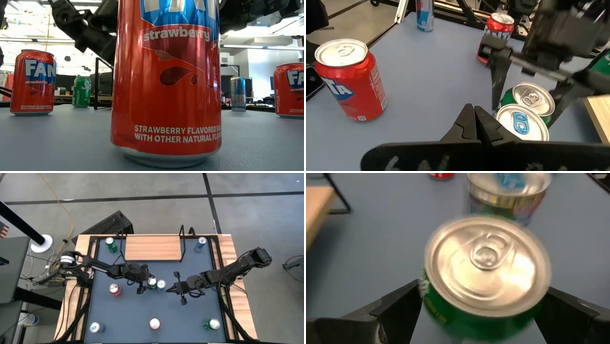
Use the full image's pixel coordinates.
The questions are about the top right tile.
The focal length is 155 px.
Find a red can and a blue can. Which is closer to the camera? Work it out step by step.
Red can: pixel (349, 78), depth ≈ 18.3 cm
Blue can: pixel (522, 124), depth ≈ 14.7 cm
Compare the depths: 14.7 < 18.3
Closer to the camera: blue can
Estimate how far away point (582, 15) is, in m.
0.195
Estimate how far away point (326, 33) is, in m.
1.778
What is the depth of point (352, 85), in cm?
19.1
